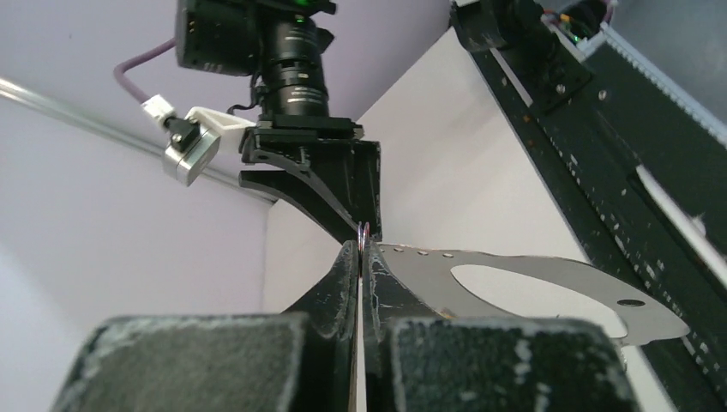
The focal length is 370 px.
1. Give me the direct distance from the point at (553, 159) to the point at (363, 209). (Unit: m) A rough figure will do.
0.31
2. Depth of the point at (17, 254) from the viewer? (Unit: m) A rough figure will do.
0.65
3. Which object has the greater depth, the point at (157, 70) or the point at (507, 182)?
point at (157, 70)
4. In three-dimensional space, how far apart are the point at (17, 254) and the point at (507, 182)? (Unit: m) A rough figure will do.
0.83
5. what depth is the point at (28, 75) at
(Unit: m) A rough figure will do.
0.77
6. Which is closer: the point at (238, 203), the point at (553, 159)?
point at (553, 159)
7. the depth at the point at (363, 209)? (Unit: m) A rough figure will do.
0.30
